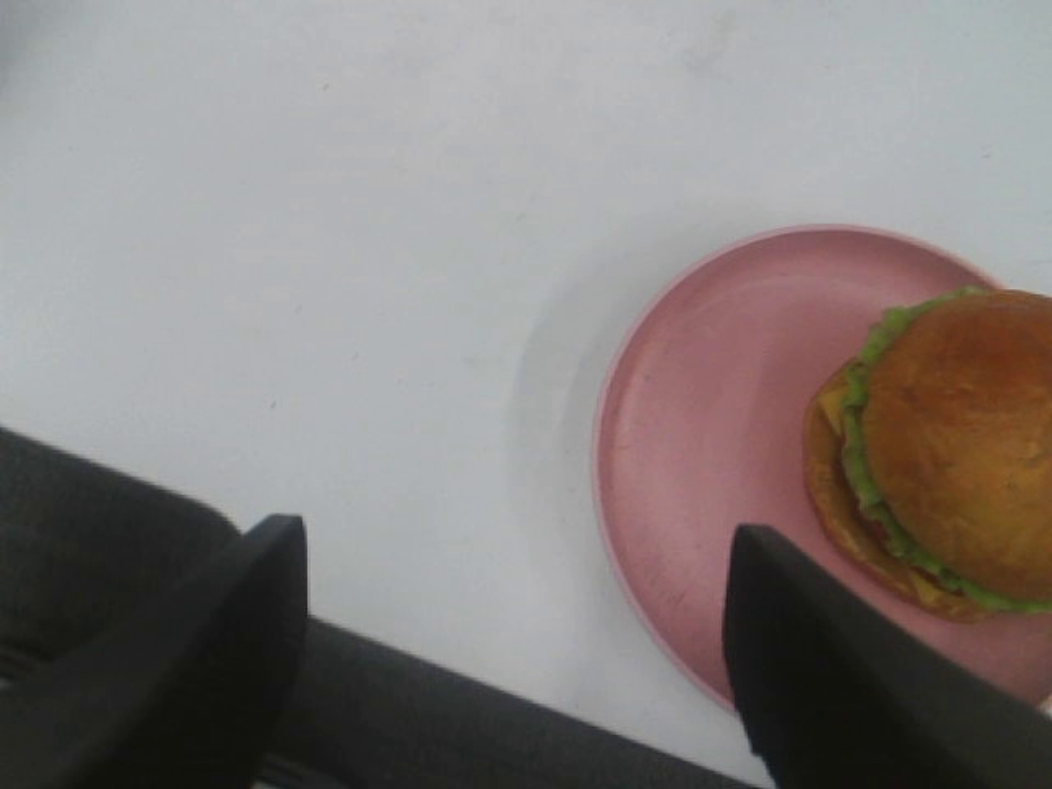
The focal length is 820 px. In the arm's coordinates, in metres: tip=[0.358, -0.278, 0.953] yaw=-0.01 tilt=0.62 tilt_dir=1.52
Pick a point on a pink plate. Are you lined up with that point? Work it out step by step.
Pink plate: pixel (707, 446)
Going straight down, the gripper lands at: (496, 577)
Gap right in the image ≈ 0.085 m
Gap up in the image ≈ 0.052 m
Image right, in the arm's axes = (cos(yaw), sin(yaw)) = (cos(-0.01), sin(-0.01)) = (1.000, -0.010)
Image up, in the arm's axes = (-sin(yaw), cos(yaw)) = (0.010, 1.000)
Move = gap right × image right + gap up × image up = 0.085 × (1.000, -0.010) + 0.052 × (0.010, 1.000) = (0.086, 0.051) m
Target = tip + move = (0.358, -0.278) + (0.086, 0.051) = (0.444, -0.227) m
Distance to move = √(0.086² + 0.051²) = 0.100 m
Lined up (within 0.02 m)? 0.100 ≥ 0.02, so no
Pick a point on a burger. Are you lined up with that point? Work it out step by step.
Burger: pixel (945, 446)
Going straight down, the gripper lands at: (496, 577)
Gap right in the image ≈ 0.139 m
Gap up in the image ≈ 0.040 m
Image right, in the arm's axes = (cos(yaw), sin(yaw)) = (cos(-0.01), sin(-0.01)) = (1.000, -0.010)
Image up, in the arm's axes = (-sin(yaw), cos(yaw)) = (0.010, 1.000)
Move = gap right × image right + gap up × image up = 0.139 × (1.000, -0.010) + 0.040 × (0.010, 1.000) = (0.139, 0.039) m
Target = tip + move = (0.358, -0.278) + (0.139, 0.039) = (0.497, -0.239) m
Distance to move = √(0.139² + 0.039²) = 0.144 m
Lined up (within 0.02 m)? 0.144 ≥ 0.02, so no
